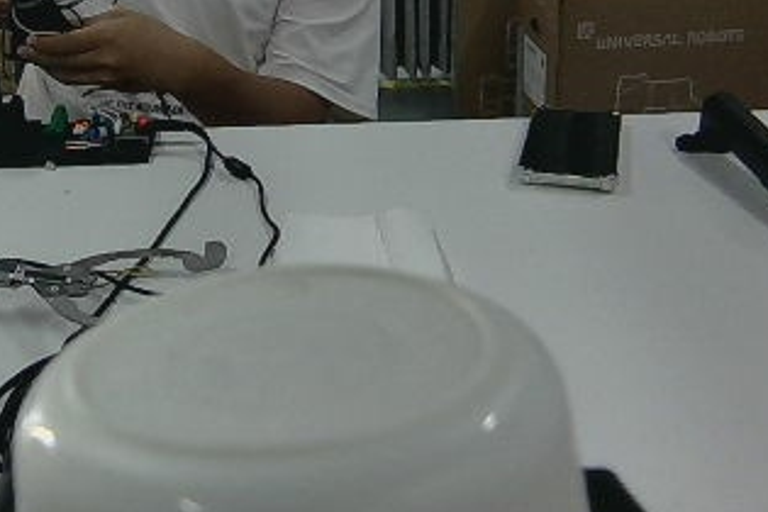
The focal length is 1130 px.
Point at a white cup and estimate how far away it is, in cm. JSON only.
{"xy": [301, 483], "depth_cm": 10.0}
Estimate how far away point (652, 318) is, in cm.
73.4
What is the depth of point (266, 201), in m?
0.936
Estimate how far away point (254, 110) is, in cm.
130.3
